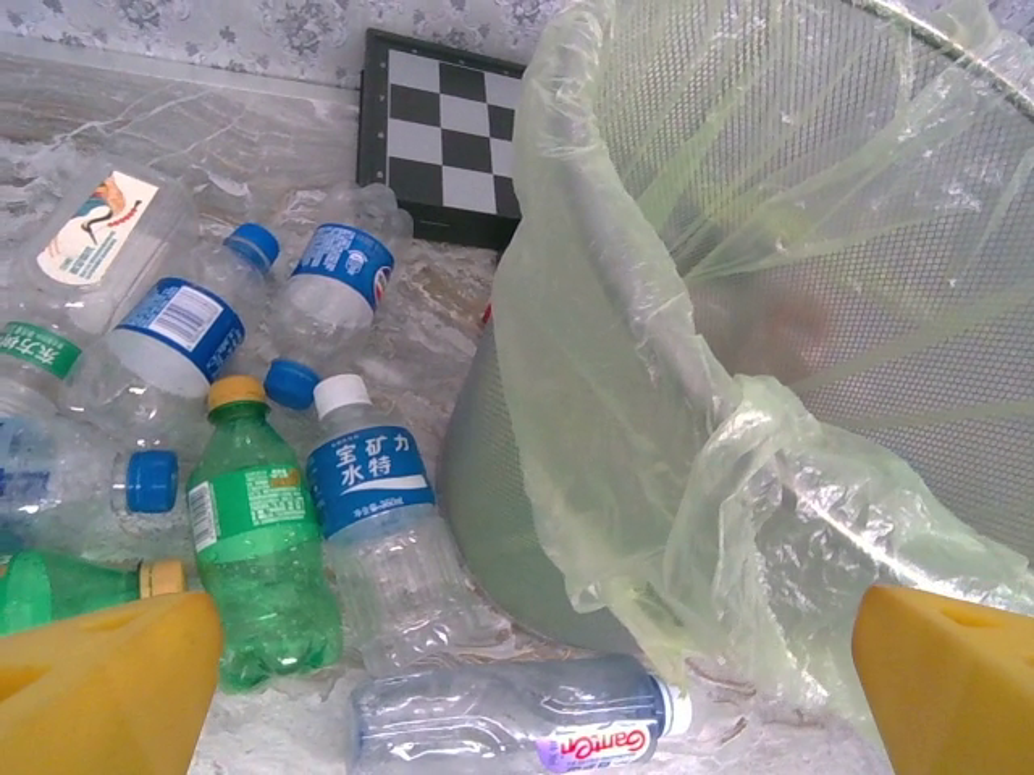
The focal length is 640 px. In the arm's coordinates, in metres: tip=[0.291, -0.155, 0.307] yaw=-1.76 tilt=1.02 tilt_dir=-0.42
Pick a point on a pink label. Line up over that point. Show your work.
Pink label: pixel (593, 746)
Spot straight below the gripper: (354, 719)
Offset right in the picture ≈ 0.117 m
Offset up in the picture ≈ -0.011 m
Picture right, in the arm's axes = (cos(yaw), sin(yaw)) = (cos(-1.76), sin(-1.76)) = (-0.188, -0.982)
Picture up, in the arm's axes = (-sin(yaw), cos(yaw)) = (0.982, -0.188)
Move = offset right × picture right + offset up × picture up = 0.117 × (-0.188, -0.982) + (-0.011) × (0.982, -0.188) = (-0.033, -0.113) m
Target = tip + move = (0.291, -0.155) + (-0.033, -0.113) = (0.258, -0.268) m
Length of the move = √((-0.033)² + (-0.113)²) = 0.118 m
Lined up before moving (within 0.02 m)? 0.118 ≥ 0.02, so no
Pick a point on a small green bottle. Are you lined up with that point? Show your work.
Small green bottle: pixel (252, 515)
Spot straight below the gripper: (354, 719)
Offset right in the picture ≈ -0.062 m
Offset up in the picture ≈ 0.085 m
Picture right, in the arm's axes = (cos(yaw), sin(yaw)) = (cos(-1.76), sin(-1.76)) = (-0.188, -0.982)
Picture up, in the arm's axes = (-sin(yaw), cos(yaw)) = (0.982, -0.188)
Move = offset right × picture right + offset up × picture up = -0.062 × (-0.188, -0.982) + 0.085 × (0.982, -0.188) = (0.095, 0.045) m
Target = tip + move = (0.291, -0.155) + (0.095, 0.045) = (0.386, -0.110) m
Length of the move = √(0.095² + 0.045²) = 0.105 m
Lined up (within 0.02 m)? 0.105 ≥ 0.02, so no
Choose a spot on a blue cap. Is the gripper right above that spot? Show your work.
Blue cap: pixel (152, 472)
Spot straight below the gripper: (354, 719)
Offset right in the picture ≈ -0.114 m
Offset up in the picture ≈ 0.107 m
Picture right, in the arm's axes = (cos(yaw), sin(yaw)) = (cos(-1.76), sin(-1.76)) = (-0.188, -0.982)
Picture up, in the arm's axes = (-sin(yaw), cos(yaw)) = (0.982, -0.188)
Move = offset right × picture right + offset up × picture up = -0.114 × (-0.188, -0.982) + 0.107 × (0.982, -0.188) = (0.127, 0.092) m
Target = tip + move = (0.291, -0.155) + (0.127, 0.092) = (0.418, -0.063) m
Length of the move = √(0.127² + 0.092²) = 0.157 m
Lined up (within 0.02 m)? 0.157 ≥ 0.02, so no
